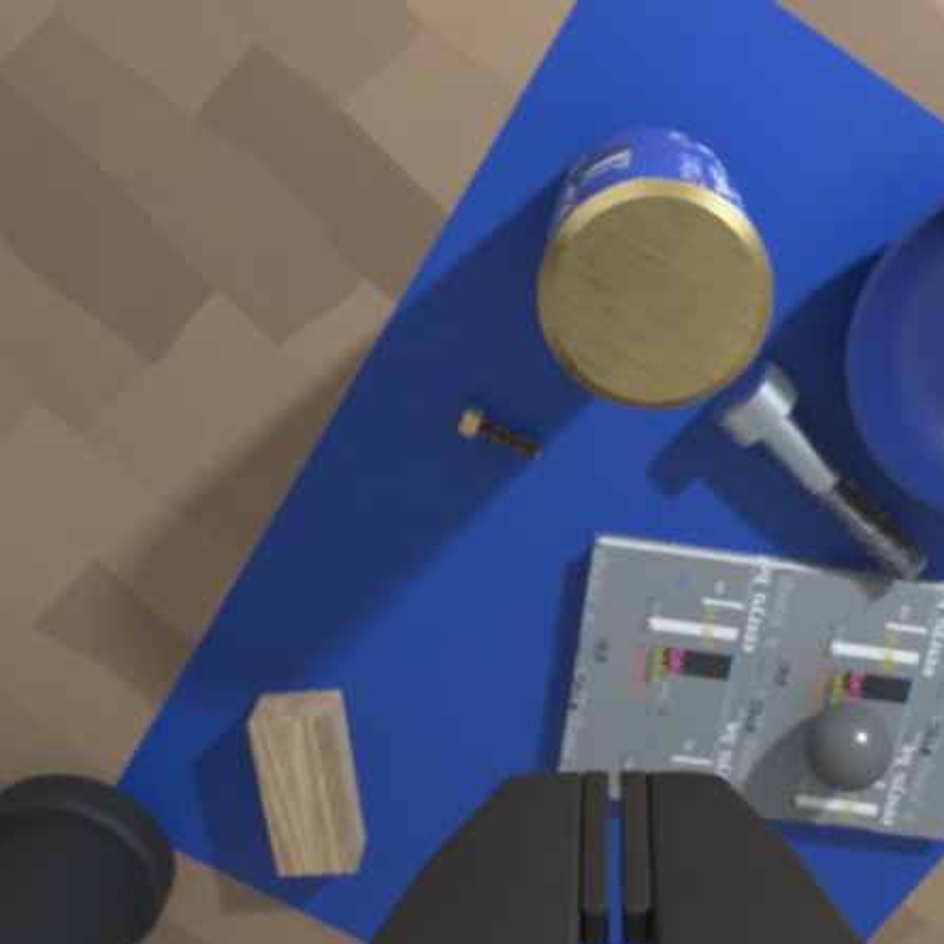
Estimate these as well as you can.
jaw tip to the bolt @ (495, 433) distance - 38.6 cm
forward end effector travel left to the can - 25.6 cm
lateral move to align with point (184, 369) - Left 16.2 cm
remaining stroke from the jaw tips to the bolt @ (812, 463) - 35.0 cm
the book L/R of the jaws - Right
gripper lateral delta to the bolt @ (812, 463) - Right 7.5 cm
